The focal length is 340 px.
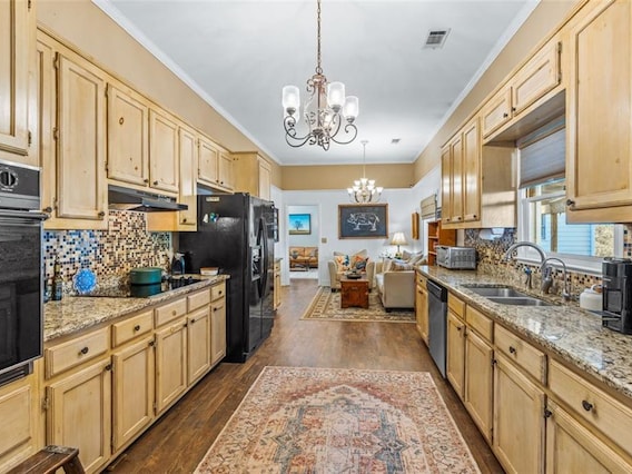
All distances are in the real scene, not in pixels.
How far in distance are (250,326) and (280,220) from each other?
4864 mm

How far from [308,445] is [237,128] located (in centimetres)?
459

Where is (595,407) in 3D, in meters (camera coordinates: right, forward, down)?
(0.92, 1.07, 0.56)

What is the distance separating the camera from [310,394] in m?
2.85

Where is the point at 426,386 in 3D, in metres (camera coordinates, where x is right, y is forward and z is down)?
(0.98, 2.93, 1.32)

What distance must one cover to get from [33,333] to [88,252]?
1.34 m

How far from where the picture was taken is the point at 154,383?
2.36 meters

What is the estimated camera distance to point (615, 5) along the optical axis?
1.32m

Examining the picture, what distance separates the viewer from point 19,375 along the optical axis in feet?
4.34

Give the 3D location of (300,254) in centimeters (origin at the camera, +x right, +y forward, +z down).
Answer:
(-52, 1223, 63)

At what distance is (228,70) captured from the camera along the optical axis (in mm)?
3623

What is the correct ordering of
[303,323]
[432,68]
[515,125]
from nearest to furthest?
[515,125]
[432,68]
[303,323]

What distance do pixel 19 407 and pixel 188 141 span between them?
258cm

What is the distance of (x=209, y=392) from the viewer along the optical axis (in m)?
2.96

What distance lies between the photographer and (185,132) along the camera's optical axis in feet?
10.8

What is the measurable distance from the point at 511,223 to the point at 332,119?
1876 millimetres

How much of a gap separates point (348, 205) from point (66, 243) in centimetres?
666

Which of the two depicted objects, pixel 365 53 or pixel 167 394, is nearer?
pixel 167 394

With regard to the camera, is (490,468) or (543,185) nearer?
(490,468)

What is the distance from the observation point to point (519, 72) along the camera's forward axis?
2164mm

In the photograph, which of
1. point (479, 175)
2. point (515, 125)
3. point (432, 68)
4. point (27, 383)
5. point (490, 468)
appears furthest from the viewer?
point (432, 68)

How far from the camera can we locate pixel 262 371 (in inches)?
132

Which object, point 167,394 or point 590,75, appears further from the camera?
point 167,394
